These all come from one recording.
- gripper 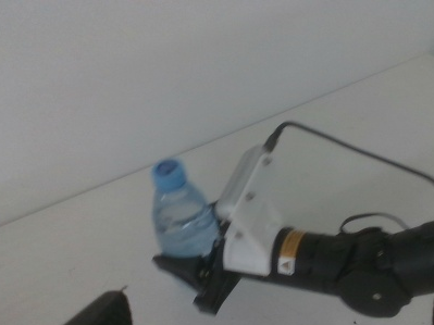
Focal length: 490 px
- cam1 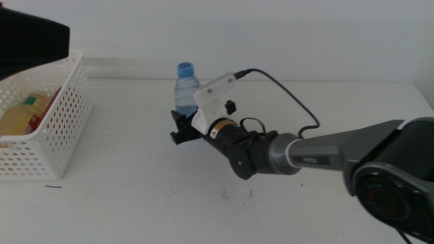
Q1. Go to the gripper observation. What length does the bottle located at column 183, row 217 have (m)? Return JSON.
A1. {"answer_m": 0.098}

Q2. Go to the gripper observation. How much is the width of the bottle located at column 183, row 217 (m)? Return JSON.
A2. {"answer_m": 0.052}

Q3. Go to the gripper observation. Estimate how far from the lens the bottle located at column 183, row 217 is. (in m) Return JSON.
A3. {"answer_m": 0.455}

